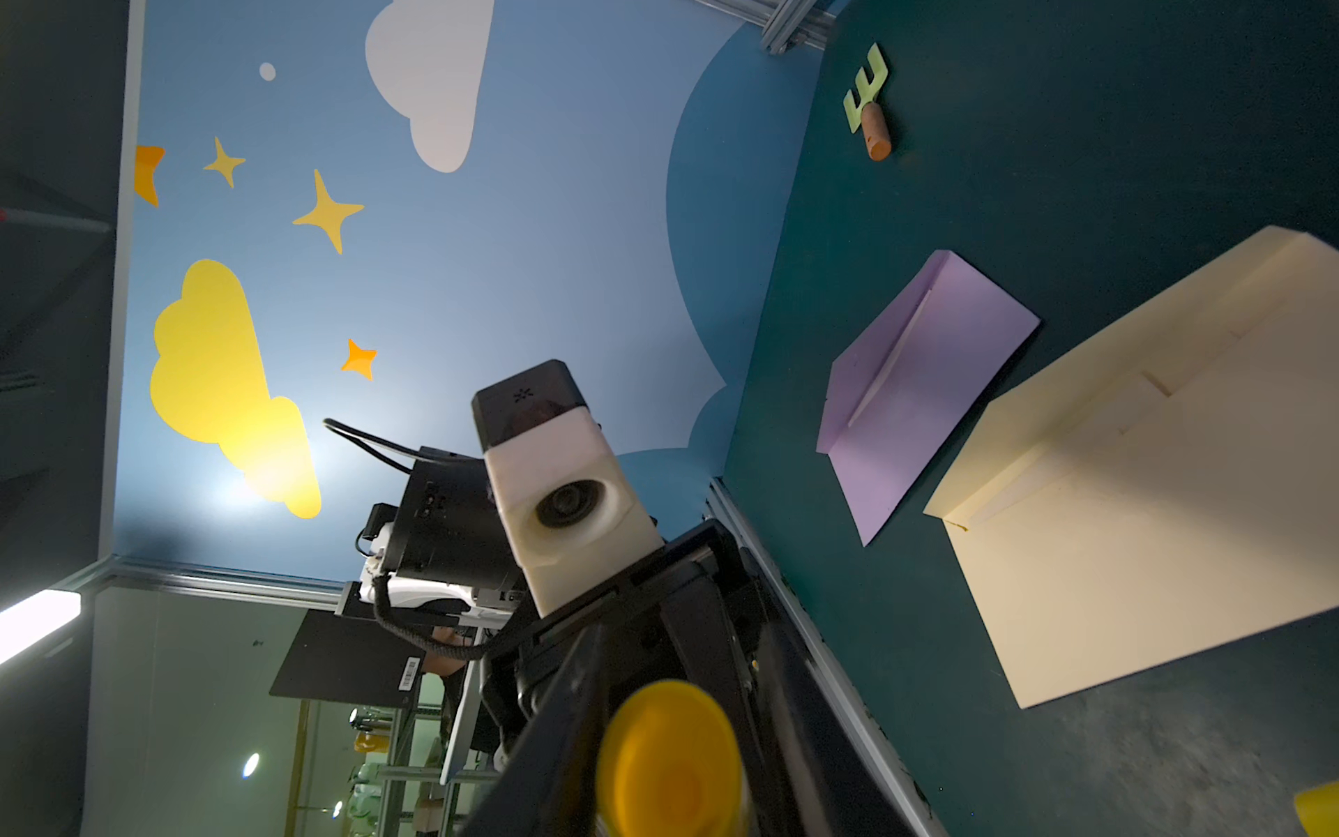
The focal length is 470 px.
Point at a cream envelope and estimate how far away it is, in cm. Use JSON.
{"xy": [1160, 508], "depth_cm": 21.8}
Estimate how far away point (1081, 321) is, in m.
0.271
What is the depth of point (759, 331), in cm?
75.9
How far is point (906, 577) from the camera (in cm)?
36.1
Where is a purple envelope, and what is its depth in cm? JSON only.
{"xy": [928, 383], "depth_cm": 37.7}
